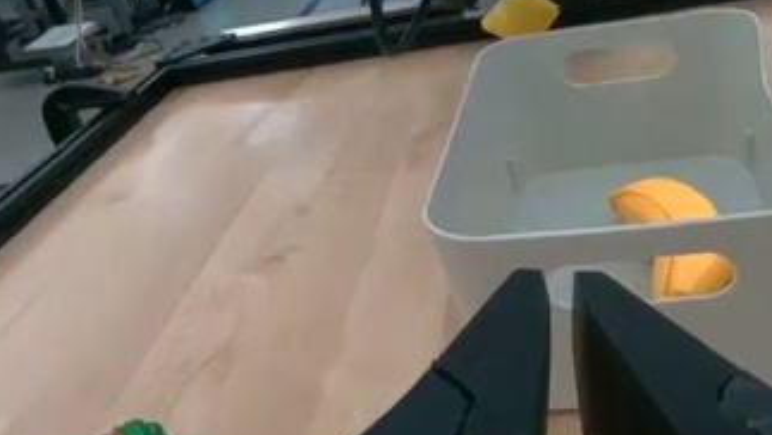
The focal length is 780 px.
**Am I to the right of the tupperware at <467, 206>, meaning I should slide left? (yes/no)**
Yes.

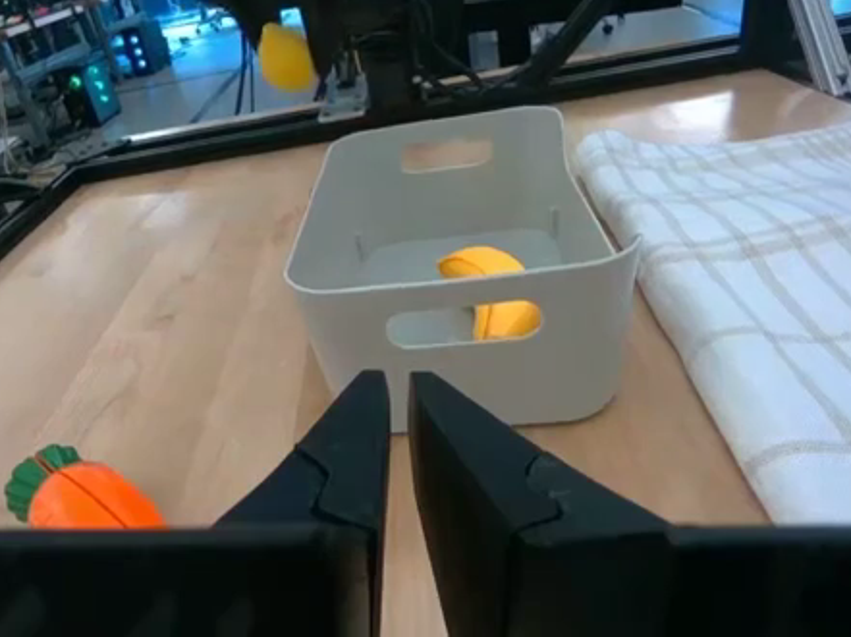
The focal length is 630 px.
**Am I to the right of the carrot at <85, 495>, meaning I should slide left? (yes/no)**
Yes.

